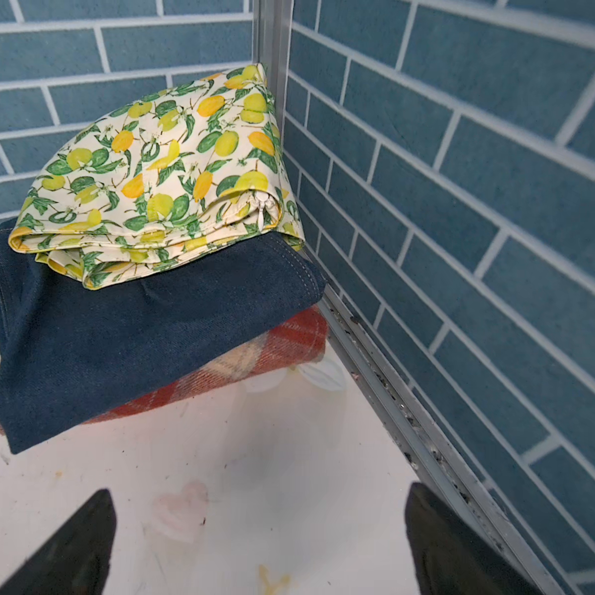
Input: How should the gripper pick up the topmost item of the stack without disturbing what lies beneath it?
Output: It should pinch only the top folded layers gently and lift straight up.
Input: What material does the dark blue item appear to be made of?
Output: It appears to be made of denim.
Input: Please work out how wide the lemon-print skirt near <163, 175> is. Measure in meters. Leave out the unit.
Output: 0.205
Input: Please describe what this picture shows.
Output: A stack of folded fabric items, with a lemon print on top, dark blue in the middle and red plaid at the bottom, rests on a pale surface in a corner with blue brick-patterned walls, while two dark gripper fingers appear at the lower edge.
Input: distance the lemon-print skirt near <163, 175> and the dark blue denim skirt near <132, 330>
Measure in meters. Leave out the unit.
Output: 0.132
